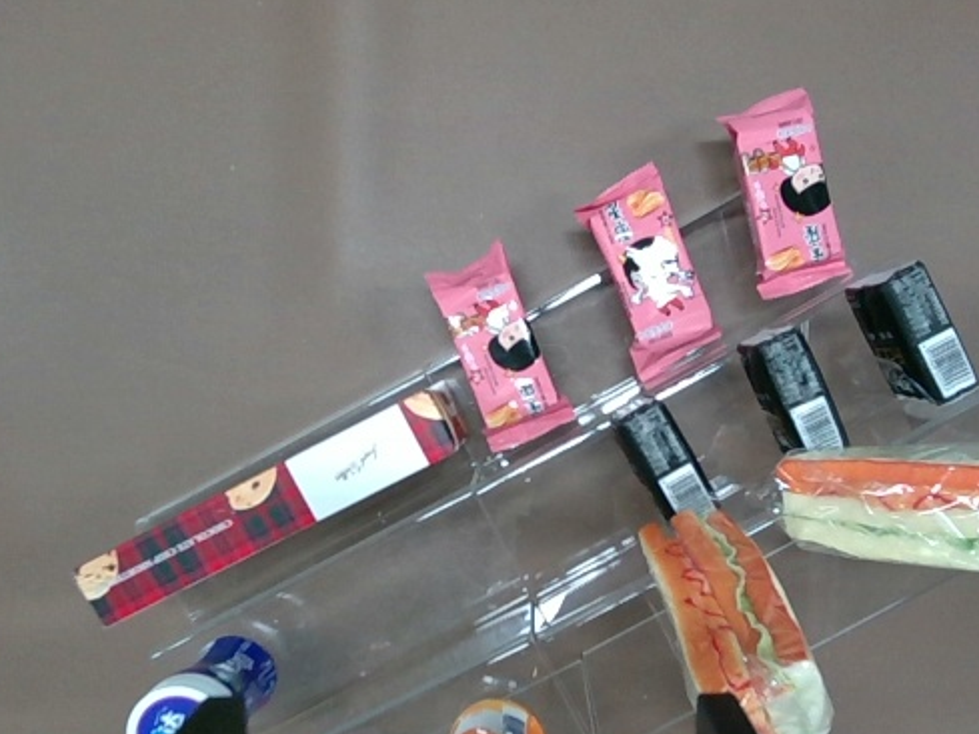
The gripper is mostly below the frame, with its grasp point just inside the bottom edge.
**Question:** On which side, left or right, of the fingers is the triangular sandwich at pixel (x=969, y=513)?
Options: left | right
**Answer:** right

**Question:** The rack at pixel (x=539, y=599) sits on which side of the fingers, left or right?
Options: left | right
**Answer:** right

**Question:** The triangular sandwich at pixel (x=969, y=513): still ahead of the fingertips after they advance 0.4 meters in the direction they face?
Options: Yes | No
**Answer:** No

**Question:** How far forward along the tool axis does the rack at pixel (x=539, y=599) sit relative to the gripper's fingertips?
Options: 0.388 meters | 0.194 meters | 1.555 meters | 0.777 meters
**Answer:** 0.388 meters

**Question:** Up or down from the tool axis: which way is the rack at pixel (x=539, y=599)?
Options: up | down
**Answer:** down

